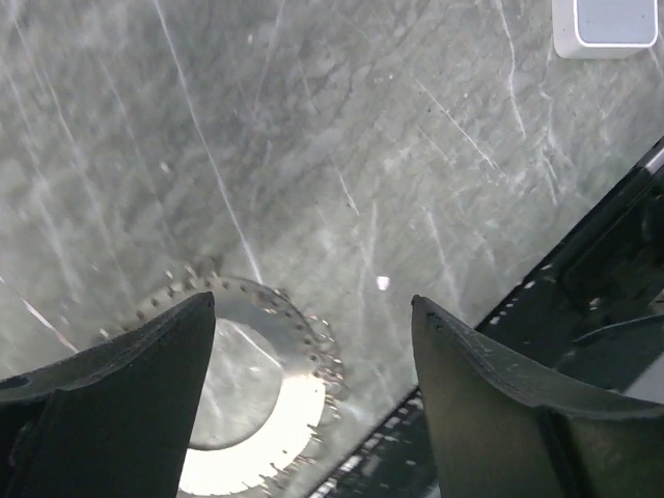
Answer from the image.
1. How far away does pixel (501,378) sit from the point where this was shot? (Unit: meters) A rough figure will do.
I'd say 0.08 meters.
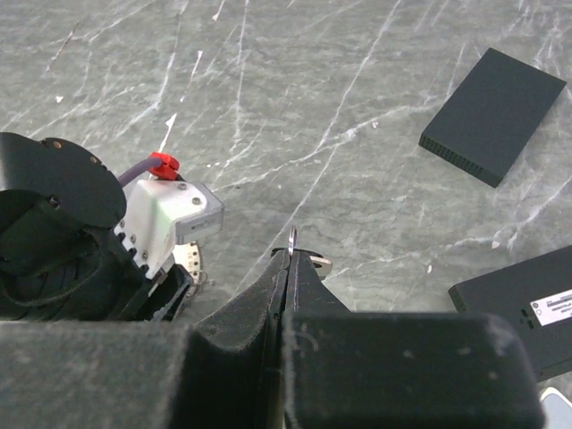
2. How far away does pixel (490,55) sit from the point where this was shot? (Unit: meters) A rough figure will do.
I'd say 0.46 meters.
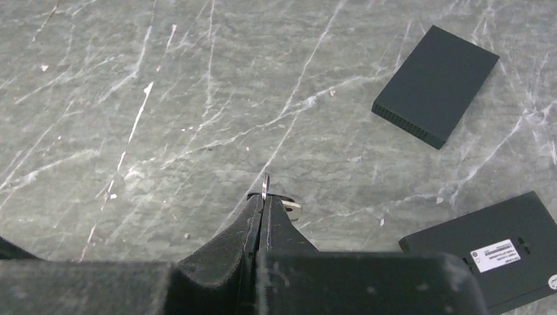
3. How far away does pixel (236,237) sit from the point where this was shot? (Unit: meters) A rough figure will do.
I'd say 0.10 meters.
